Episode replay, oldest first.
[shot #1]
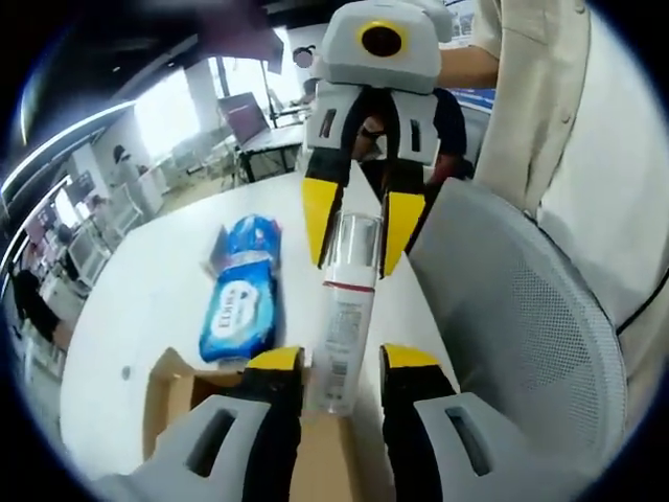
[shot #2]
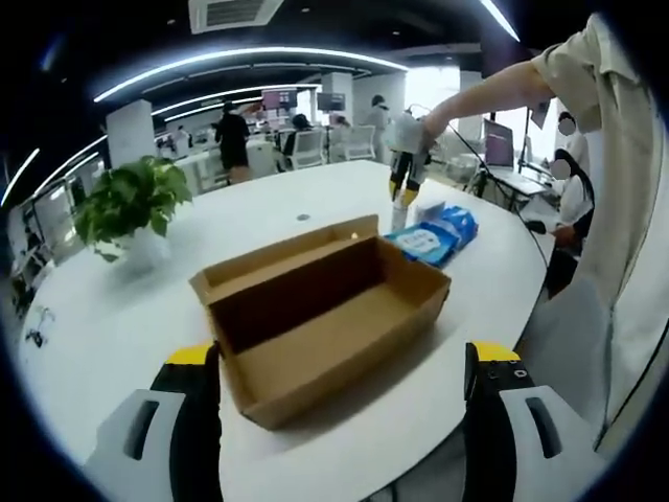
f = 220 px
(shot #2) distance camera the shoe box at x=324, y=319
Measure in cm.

about 33.3 centimetres

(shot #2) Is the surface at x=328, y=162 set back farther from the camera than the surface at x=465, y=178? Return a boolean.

true

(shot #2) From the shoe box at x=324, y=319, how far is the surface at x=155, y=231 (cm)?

about 40.7 centimetres

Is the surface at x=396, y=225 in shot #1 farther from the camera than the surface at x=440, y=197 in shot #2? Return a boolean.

false

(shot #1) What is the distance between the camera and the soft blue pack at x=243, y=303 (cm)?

about 30.1 centimetres

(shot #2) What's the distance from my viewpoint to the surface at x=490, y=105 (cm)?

about 26.5 centimetres

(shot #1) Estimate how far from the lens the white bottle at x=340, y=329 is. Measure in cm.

about 10.2 centimetres

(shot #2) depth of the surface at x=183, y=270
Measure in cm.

about 43.0 centimetres

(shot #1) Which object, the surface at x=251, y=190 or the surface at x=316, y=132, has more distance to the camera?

the surface at x=251, y=190

